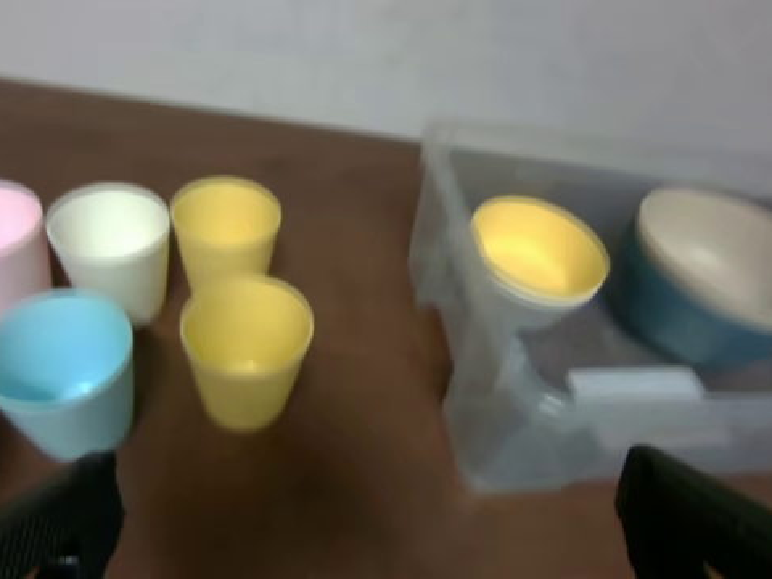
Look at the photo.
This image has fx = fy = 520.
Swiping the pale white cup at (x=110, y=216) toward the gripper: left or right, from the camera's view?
right
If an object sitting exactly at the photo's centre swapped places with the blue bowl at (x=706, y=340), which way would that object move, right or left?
right
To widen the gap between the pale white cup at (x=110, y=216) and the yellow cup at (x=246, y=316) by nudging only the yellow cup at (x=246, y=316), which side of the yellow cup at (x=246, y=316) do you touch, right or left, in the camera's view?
left
